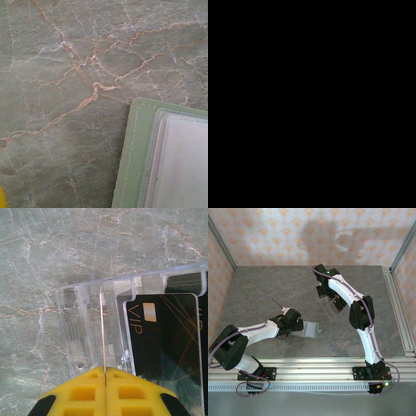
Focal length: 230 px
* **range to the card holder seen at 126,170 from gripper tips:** 1.1 inches
